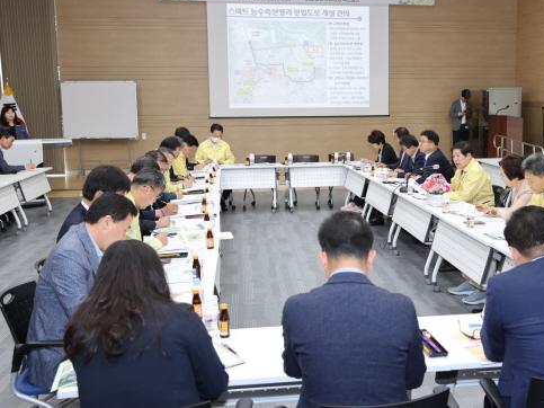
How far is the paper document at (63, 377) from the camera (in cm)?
231.4
